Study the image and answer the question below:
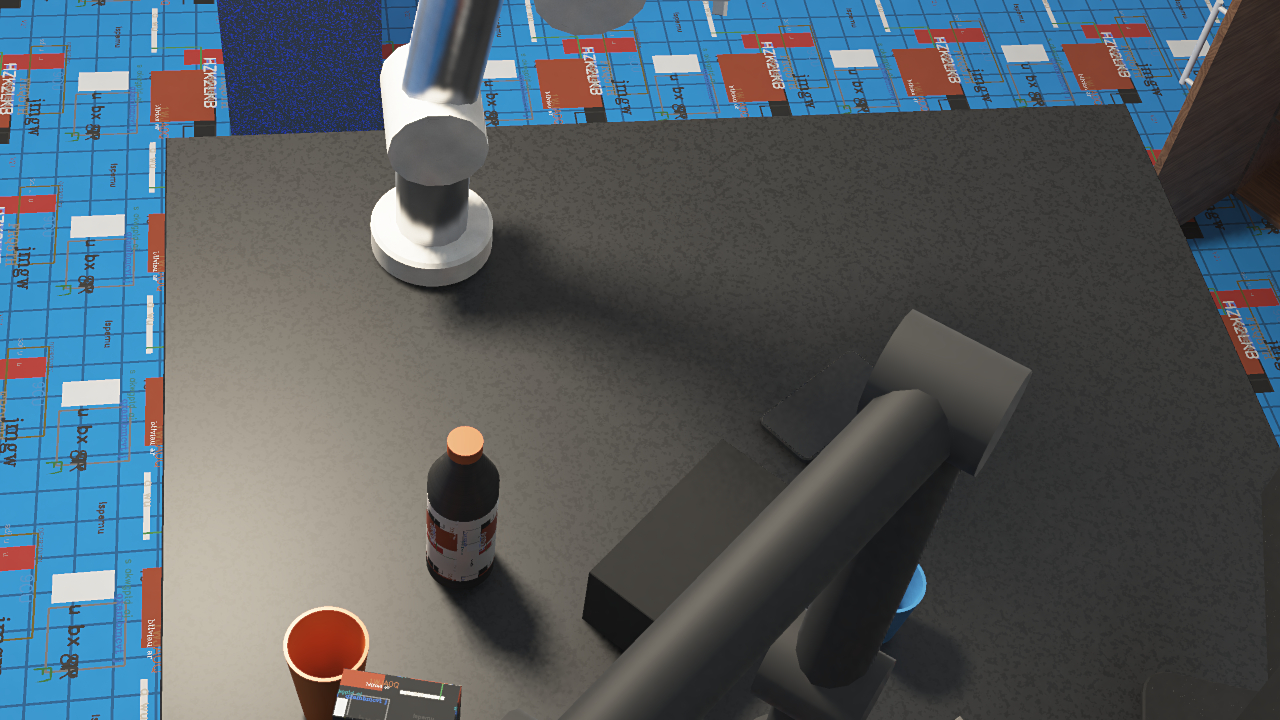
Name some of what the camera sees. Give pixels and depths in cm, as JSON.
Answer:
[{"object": "cup", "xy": [323, 656], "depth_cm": 150.4}]

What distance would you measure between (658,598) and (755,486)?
15.1cm

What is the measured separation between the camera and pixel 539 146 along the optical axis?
6.421 feet

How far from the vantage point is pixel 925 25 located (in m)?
3.452

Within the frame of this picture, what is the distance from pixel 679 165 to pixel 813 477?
92.9 centimetres

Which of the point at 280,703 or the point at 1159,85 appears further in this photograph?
the point at 1159,85

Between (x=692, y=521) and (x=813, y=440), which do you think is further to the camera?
(x=813, y=440)

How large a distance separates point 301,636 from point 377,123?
5.557 ft

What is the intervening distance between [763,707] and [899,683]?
128mm

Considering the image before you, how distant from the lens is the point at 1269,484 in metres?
1.630

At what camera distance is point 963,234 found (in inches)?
76.41

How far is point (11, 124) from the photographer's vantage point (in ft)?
10.000

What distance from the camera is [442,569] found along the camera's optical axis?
1.584 m

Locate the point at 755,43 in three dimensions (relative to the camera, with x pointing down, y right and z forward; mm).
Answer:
(-600, 219, 3370)

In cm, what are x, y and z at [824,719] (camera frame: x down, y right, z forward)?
(27.0, 13.9, 133.6)

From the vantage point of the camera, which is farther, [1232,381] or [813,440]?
[1232,381]

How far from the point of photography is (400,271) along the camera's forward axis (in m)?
1.805

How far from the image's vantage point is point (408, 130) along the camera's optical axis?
5.409 ft
